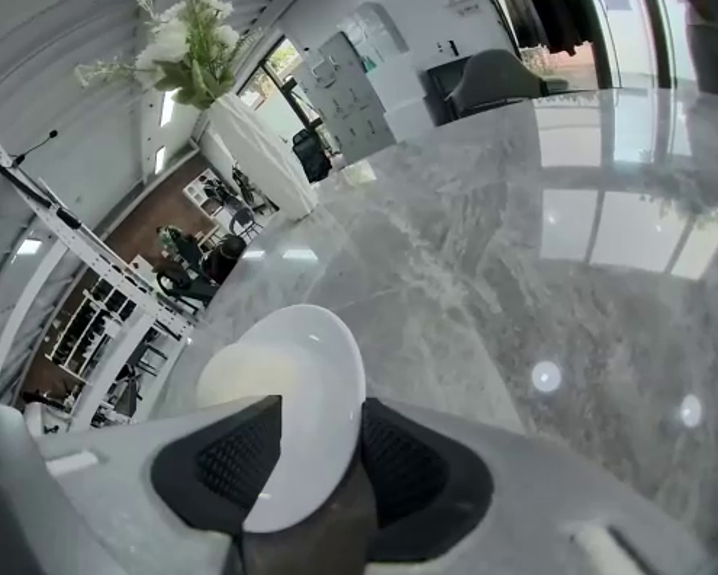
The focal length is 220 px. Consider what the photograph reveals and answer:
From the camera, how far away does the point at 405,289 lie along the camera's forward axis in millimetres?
150

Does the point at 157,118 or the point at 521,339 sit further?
the point at 157,118

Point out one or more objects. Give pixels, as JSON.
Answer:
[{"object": "plate", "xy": [298, 405]}]

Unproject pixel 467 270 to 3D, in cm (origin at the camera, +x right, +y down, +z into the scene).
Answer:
(6.9, -1.1, 13.6)

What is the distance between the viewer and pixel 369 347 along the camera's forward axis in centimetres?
13.4

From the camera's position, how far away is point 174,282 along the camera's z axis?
0.825m

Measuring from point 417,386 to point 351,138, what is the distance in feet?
10.818

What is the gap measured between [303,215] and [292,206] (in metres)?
0.023

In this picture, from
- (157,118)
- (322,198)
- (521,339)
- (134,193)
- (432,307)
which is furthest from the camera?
(134,193)

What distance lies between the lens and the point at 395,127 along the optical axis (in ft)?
7.389

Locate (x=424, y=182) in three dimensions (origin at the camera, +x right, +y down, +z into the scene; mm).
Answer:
(74, -114, 229)

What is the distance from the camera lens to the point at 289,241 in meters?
0.303

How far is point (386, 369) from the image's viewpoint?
11.9 cm

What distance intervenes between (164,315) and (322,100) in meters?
3.050

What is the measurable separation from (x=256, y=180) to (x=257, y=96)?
4.649 meters

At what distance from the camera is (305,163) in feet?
10.264

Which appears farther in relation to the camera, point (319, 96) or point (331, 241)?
point (319, 96)

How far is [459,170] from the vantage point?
212mm
